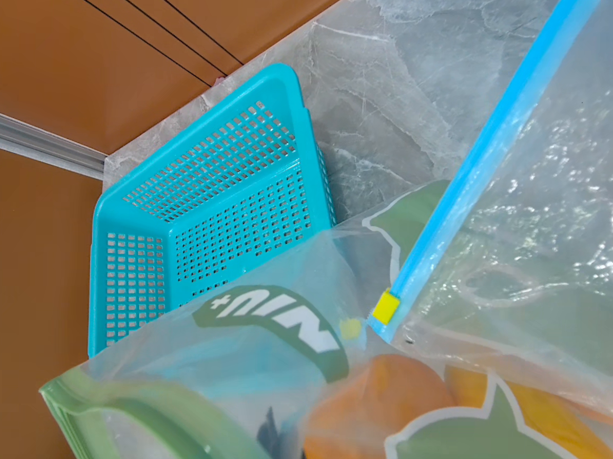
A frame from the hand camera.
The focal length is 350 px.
<question>Between pixel (386, 1) and pixel (255, 83), which is nearer the lens? Tell me briefly.</question>
<answer>Pixel (255, 83) is in front.</answer>
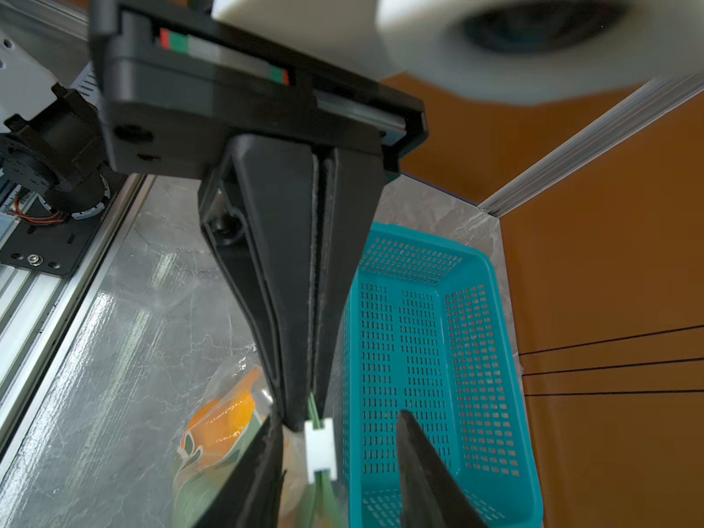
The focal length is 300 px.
<question>Between pixel (562, 308) and pixel (411, 427), which is nearer the lens? Tell me briefly.</question>
<answer>Pixel (411, 427) is in front.</answer>
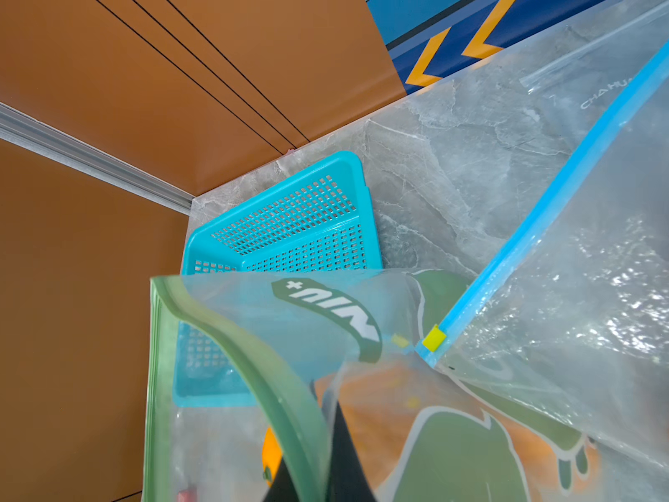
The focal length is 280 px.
<question>Between pixel (180, 236) and pixel (344, 72), which is nearer the lens? Tell me briefly.</question>
<answer>Pixel (344, 72) is in front.</answer>
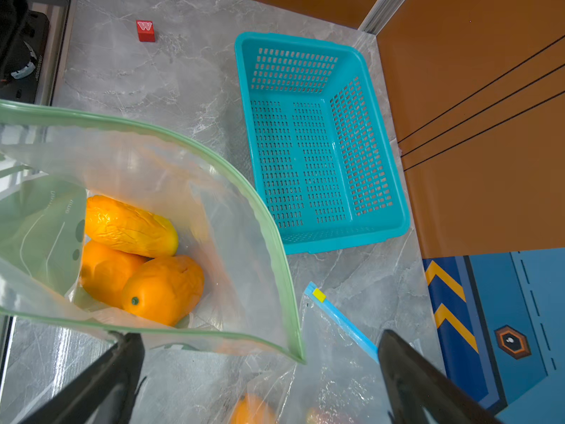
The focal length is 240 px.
<question>Between pixel (111, 386) and pixel (402, 295), which is nearer the lens? Tell me briefly.</question>
<answer>Pixel (111, 386) is in front.</answer>
